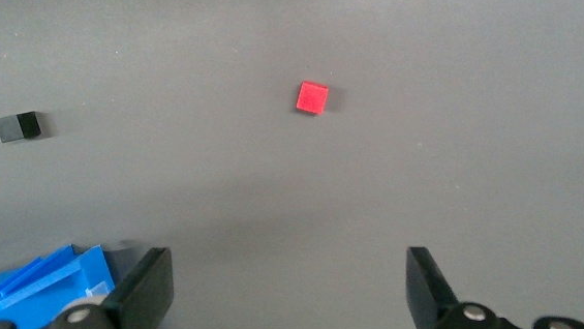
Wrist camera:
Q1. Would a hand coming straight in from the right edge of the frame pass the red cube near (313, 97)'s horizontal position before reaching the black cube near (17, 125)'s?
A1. yes

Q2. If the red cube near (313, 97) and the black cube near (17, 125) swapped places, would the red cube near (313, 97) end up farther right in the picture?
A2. no

